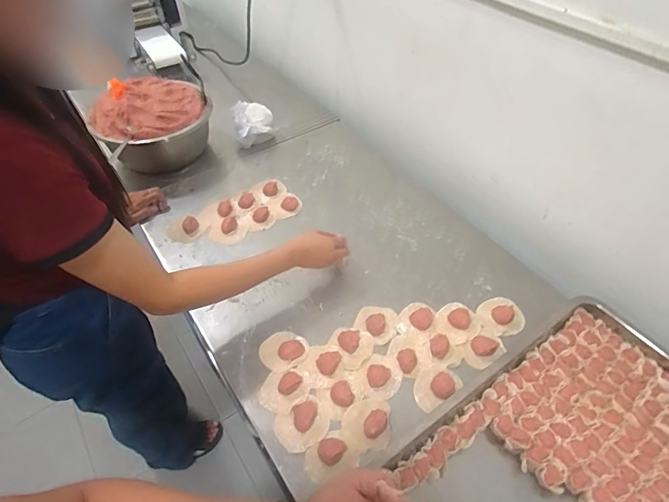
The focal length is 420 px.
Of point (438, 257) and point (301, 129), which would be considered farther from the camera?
point (301, 129)

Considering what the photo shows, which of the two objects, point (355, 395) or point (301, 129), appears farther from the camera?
point (301, 129)

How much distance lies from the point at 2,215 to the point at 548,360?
2.621ft

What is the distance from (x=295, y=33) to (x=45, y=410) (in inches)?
66.45

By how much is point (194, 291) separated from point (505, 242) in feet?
2.122

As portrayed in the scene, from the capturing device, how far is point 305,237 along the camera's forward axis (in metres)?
0.757

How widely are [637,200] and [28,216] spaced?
0.904 metres

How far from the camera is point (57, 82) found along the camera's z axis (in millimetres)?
639

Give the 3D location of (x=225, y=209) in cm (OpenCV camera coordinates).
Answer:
(-25.6, -9.7, 98.3)

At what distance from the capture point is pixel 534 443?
609mm

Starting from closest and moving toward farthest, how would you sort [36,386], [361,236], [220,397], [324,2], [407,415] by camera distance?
[407,415]
[36,386]
[361,236]
[324,2]
[220,397]

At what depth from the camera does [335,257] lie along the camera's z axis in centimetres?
78.5

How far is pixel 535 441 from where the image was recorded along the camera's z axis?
61.1 cm

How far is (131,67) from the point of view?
153.6cm

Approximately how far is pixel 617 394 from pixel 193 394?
137.2 cm

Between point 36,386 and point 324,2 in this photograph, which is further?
point 324,2

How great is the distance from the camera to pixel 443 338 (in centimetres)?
74.1

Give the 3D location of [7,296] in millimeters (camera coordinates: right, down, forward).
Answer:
(-482, 67, 619)

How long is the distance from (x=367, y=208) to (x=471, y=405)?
50.4 centimetres

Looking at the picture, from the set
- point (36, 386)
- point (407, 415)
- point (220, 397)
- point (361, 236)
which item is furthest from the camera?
point (220, 397)

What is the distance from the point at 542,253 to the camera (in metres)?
0.862

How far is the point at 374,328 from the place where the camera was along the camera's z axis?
2.513 ft

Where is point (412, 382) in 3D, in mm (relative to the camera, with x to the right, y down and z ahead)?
(131, 219, 702)
